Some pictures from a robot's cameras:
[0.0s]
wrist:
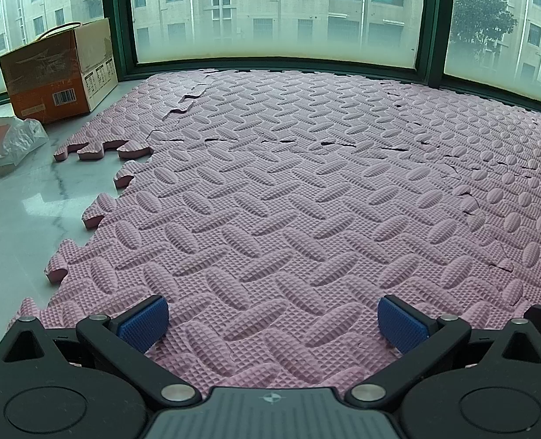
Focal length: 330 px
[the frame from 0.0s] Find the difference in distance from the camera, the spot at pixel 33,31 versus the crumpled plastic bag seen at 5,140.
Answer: 23 cm
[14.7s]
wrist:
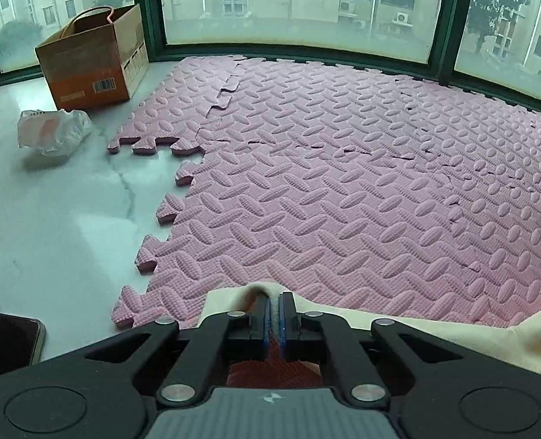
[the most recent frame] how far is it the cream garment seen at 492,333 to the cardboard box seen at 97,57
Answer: 61 cm
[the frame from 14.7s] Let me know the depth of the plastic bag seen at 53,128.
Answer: 37 cm
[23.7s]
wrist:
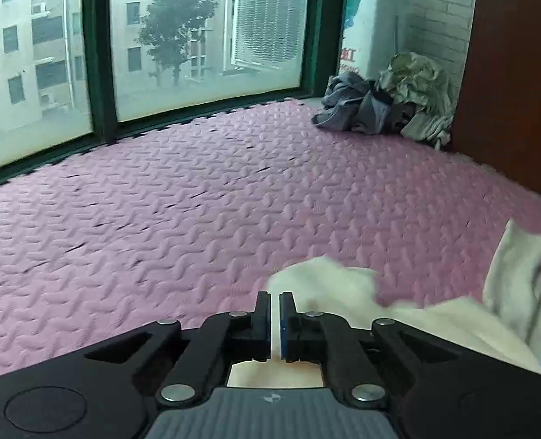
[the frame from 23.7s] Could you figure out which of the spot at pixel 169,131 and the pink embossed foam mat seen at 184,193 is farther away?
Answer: the spot at pixel 169,131
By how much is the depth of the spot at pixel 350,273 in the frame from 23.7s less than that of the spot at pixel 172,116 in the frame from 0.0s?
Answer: 8 cm
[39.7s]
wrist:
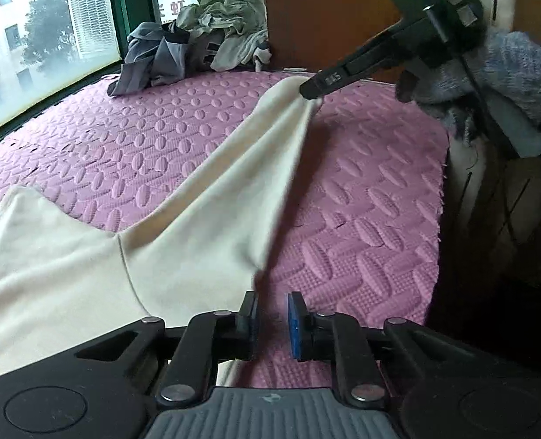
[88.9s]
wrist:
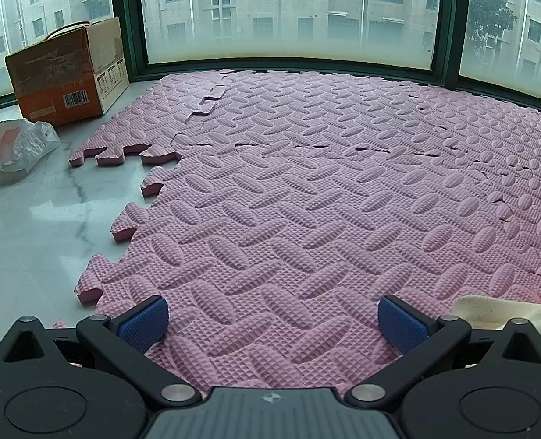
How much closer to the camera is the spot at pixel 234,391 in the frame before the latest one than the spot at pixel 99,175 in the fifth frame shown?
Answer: 23 cm
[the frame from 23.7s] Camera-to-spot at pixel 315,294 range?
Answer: 27 cm
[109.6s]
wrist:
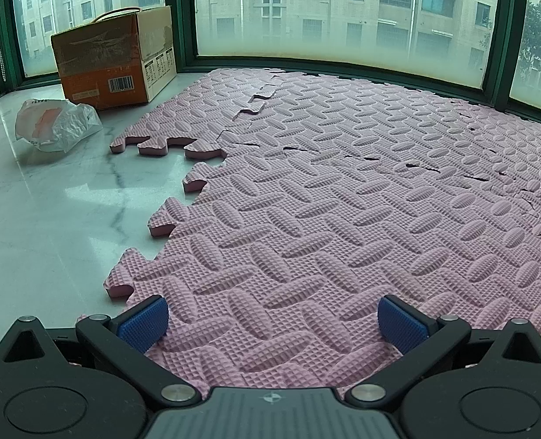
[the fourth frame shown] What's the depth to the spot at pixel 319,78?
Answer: 24 cm
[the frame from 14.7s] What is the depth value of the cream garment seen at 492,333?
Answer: 20 cm
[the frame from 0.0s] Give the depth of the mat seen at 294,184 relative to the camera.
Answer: 25 cm
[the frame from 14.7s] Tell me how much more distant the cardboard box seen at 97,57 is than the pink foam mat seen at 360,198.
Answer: 10 cm
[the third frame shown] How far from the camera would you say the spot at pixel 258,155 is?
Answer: 54 cm
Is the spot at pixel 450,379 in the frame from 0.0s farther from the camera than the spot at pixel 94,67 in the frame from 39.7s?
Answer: no
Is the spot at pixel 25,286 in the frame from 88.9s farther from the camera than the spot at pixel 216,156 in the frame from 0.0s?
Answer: no
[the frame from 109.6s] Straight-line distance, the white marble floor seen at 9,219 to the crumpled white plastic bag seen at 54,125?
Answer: 13 cm
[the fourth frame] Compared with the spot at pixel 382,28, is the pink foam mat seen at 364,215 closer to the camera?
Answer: yes
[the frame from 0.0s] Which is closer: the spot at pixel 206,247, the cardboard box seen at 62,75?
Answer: the spot at pixel 206,247
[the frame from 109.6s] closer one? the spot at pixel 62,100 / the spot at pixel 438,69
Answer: the spot at pixel 62,100
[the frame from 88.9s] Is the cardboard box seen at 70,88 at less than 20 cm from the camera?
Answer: no
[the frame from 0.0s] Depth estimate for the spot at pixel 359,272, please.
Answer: 18 cm
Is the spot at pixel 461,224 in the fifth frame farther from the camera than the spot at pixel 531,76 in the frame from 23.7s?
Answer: no
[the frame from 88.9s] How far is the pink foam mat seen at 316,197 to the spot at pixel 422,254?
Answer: 9 cm
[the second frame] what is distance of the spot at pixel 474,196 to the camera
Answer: 33 cm
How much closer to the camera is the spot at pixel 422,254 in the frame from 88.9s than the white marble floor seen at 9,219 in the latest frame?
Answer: 5 cm
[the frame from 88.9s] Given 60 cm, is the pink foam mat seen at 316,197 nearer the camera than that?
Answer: yes
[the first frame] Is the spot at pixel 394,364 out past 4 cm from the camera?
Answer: yes
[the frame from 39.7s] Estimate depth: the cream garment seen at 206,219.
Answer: 22 cm
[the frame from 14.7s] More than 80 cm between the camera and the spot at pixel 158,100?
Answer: no
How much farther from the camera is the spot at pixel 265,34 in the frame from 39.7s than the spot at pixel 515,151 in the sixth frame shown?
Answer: 18 cm
